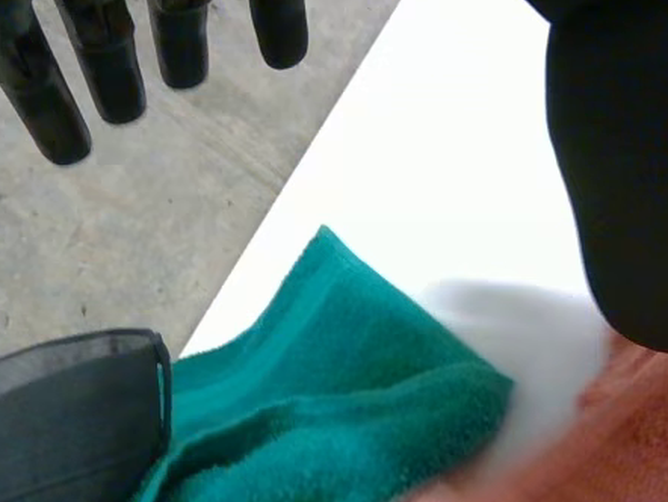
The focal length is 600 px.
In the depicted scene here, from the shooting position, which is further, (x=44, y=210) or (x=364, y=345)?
(x=44, y=210)

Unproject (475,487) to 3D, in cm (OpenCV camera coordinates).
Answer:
(4.5, 7.5, 18.7)

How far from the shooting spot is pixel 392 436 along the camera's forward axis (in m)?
0.19

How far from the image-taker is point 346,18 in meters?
0.64

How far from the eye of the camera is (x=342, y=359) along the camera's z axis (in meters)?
0.30

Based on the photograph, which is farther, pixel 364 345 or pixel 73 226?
pixel 73 226

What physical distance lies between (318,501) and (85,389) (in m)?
0.09

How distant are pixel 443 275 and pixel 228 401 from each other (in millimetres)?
161

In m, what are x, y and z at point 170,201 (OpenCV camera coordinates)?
(-0.157, -0.047, 0.563)

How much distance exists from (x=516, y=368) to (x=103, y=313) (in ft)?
1.41

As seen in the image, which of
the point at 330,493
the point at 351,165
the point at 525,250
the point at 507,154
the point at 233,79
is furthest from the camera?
the point at 233,79

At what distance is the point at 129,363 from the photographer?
21.0cm

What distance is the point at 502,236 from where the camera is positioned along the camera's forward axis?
0.27 meters

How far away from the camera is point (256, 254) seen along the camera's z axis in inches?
21.76

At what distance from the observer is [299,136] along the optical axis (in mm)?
619

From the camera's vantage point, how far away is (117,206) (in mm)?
542

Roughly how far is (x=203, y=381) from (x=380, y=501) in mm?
238

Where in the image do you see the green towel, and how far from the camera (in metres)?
(310, 439), 0.194 metres
